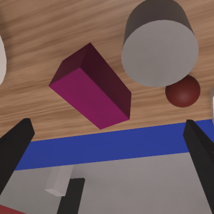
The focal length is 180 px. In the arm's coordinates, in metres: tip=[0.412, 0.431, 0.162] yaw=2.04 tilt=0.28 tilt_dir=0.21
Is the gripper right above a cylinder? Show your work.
Cylinder: pixel (158, 44)
Where the gripper would land: (121, 47)
Gap right in the image ≈ 0.034 m
Gap up in the image ≈ 0.032 m
Image right, in the arm's axes = (cos(yaw), sin(yaw)) = (cos(2.04), sin(2.04)) = (-0.452, 0.892)
Image up, in the arm's axes = (-sin(yaw), cos(yaw)) = (-0.892, -0.452)
Move = gap right * image right + gap up * image up = 0.034 * (-0.452, 0.892) + 0.032 * (-0.892, -0.452) = (-0.044, 0.016) m
New position = tip + move = (0.412, 0.431) + (-0.044, 0.016) = (0.368, 0.447) m
Length of the move = sqrt((-0.044)^2 + 0.016^2) = 0.047 m
Lined up (within 0.02 m)? 0.047 >= 0.02, so no
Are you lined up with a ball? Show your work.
Ball: pixel (183, 92)
Where the gripper would land: (121, 47)
Gap right in the image ≈ 0.072 m
Gap up in the image ≈ -0.031 m
Image right, in the arm's axes = (cos(yaw), sin(yaw)) = (cos(2.04), sin(2.04)) = (-0.452, 0.892)
Image up, in the arm's axes = (-sin(yaw), cos(yaw)) = (-0.892, -0.452)
Move = gap right * image right + gap up * image up = 0.072 * (-0.452, 0.892) + (-0.031) * (-0.892, -0.452) = (-0.005, 0.078) m
New position = tip + move = (0.412, 0.431) + (-0.005, 0.078) = (0.407, 0.509) m
Length of the move = sqrt((-0.005)^2 + 0.078^2) = 0.078 m
Lined up (within 0.02 m)? 0.078 >= 0.02, so no
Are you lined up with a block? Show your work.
Block: pixel (93, 88)
Where the gripper would land: (121, 47)
Gap right in the image ≈ -0.025 m
Gap up in the image ≈ -0.021 m
Image right, in the arm's axes = (cos(yaw), sin(yaw)) = (cos(2.04), sin(2.04)) = (-0.452, 0.892)
Image up, in the arm's axes = (-sin(yaw), cos(yaw)) = (-0.892, -0.452)
Move = gap right * image right + gap up * image up = -0.025 * (-0.452, 0.892) + (-0.021) * (-0.892, -0.452) = (0.030, -0.013) m
New position = tip + move = (0.412, 0.431) + (0.030, -0.013) = (0.442, 0.418) m
Length of the move = sqrt(0.030^2 + (-0.013)^2) = 0.033 m
Lined up (within 0.02 m)? 0.033 >= 0.02, so no
